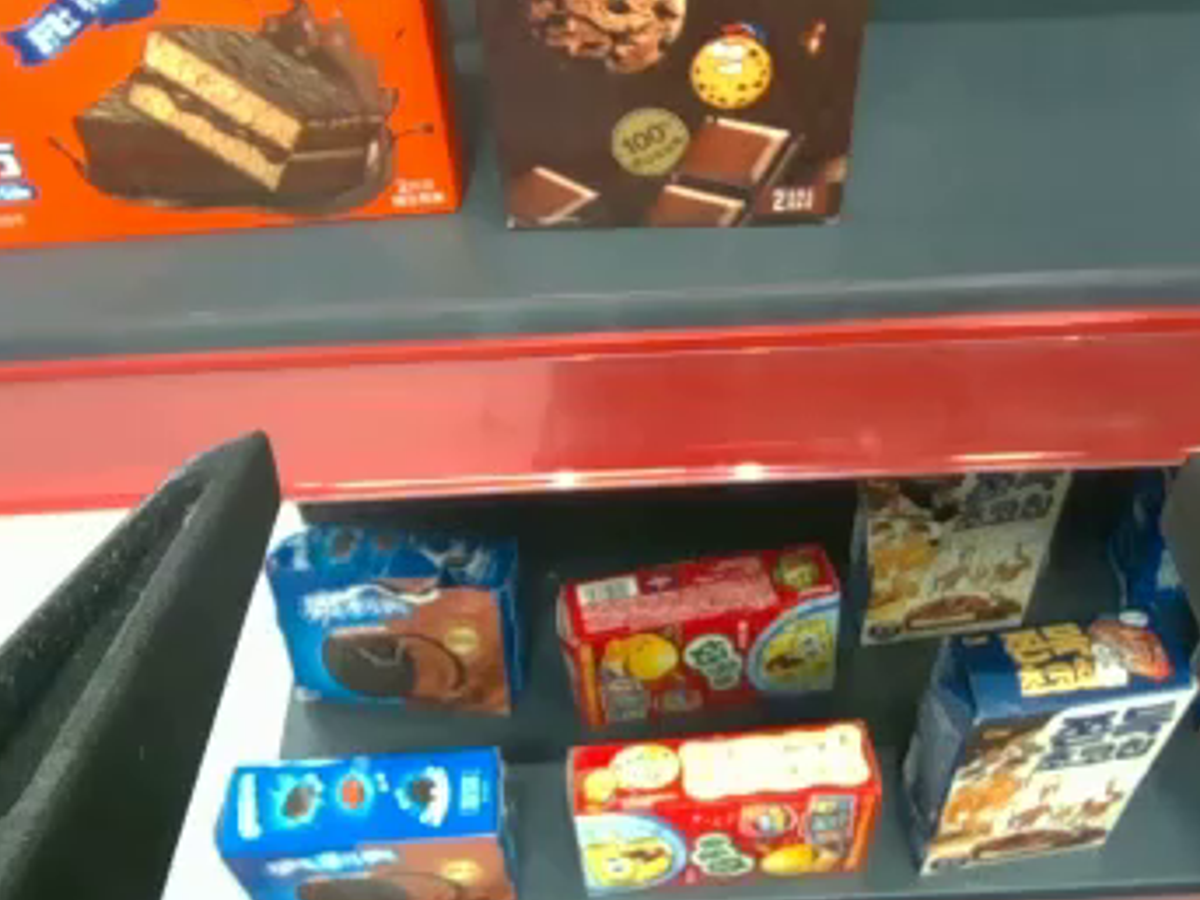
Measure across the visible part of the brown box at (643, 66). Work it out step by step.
Physical size ≈ 8.3 cm
Edge pixels: (488, 66), (855, 66)
Size in pixels = 855 − 488 = 367 px
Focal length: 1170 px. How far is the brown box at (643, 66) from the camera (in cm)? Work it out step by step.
Distance = focal length × physical size ÷ size in pixels = 1170 × 8.3 ÷ 367 = 26.5 cm
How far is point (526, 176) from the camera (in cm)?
28.4
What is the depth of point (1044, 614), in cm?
66.6
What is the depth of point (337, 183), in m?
0.298
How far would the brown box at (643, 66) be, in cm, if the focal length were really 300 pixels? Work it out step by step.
Distance = focal length × physical size ÷ size in pixels = 300 × 8.3 ÷ 367 = 6.8 cm
